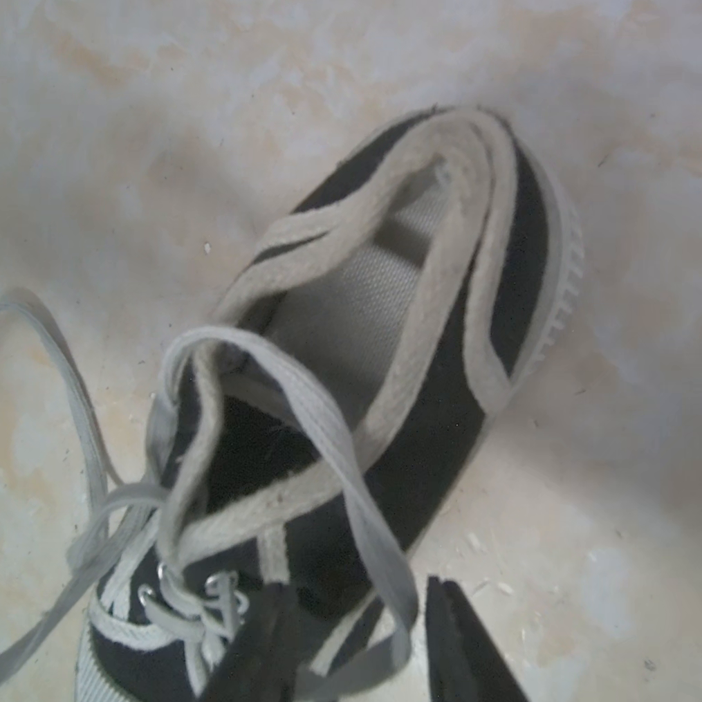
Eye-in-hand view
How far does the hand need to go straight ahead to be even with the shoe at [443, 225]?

Roughly 18 mm ahead of the tips.

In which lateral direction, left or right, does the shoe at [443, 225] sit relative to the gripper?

right

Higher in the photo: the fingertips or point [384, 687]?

The fingertips are higher in the photo.

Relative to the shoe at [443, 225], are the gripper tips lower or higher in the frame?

The gripper tips are lower in the frame.

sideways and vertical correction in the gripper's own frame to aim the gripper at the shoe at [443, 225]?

Shift 13 mm right and 66 mm up.

